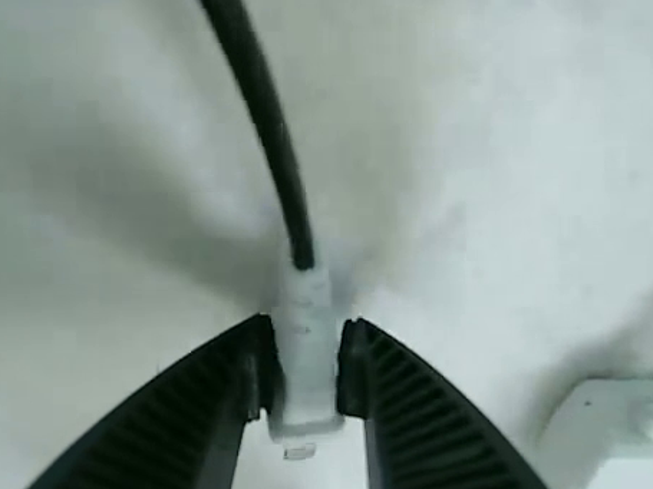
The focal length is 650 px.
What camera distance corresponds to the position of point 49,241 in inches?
4.38

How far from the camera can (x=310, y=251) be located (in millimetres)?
104

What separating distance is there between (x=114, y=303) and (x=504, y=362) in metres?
0.080

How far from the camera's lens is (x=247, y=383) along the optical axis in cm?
11.6

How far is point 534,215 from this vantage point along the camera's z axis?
10.3 centimetres

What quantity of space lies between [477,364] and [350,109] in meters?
0.071

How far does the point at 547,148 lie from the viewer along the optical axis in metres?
0.093

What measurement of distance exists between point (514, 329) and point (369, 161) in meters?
0.052

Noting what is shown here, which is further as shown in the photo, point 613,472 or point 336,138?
point 613,472

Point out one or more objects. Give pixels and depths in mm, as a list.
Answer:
- white outlet socket (632, 450): 123 mm
- white plug (307, 309): 112 mm

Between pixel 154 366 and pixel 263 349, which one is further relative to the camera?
pixel 154 366

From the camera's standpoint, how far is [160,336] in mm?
132

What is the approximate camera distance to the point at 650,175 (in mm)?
97

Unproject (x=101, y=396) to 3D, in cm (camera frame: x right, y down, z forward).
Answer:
(-5.3, 3.6, 15.2)

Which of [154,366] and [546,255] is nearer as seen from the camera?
[546,255]

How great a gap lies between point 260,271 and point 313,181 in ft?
0.079

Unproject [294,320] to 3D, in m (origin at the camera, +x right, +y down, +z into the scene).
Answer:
(-0.006, 0.013, 0.113)

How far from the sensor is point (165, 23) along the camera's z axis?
0.081 m
